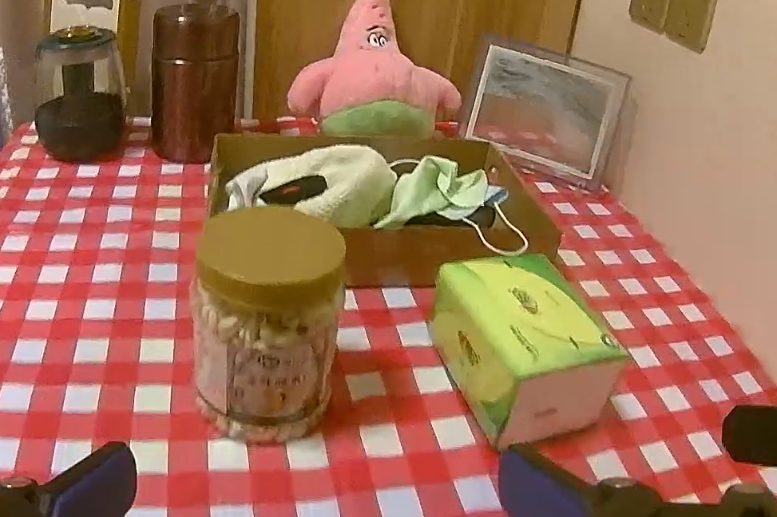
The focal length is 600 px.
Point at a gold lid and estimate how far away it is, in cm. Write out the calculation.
Pixel: (269, 258)
Edge pixels: (196, 259), (343, 259)
Size in the image = 343 - 196 = 147 px
Physical size ≈ 8.7 cm
Distance from the camera = focal length · physical size / size in the image = 600 · 8.7 / 147 = 35.5 cm
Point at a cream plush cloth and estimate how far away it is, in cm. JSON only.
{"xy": [358, 175], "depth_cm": 54.5}
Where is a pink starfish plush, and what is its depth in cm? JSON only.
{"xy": [366, 89], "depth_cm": 71.1}
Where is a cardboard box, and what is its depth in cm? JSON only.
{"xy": [535, 363], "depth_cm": 36.2}
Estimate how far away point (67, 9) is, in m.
1.21
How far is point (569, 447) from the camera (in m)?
0.41
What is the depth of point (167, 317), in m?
0.50
